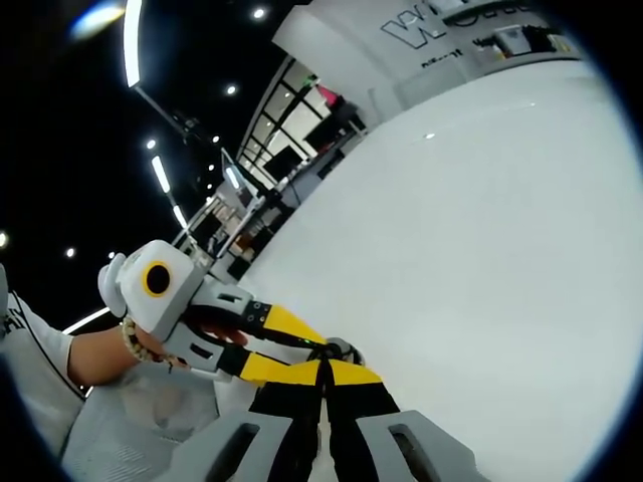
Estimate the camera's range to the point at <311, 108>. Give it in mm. 2843 mm.
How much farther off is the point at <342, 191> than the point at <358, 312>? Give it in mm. 309 mm.
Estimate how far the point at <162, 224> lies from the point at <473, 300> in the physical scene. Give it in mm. 5051 mm.
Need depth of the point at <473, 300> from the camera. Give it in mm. 104 mm.
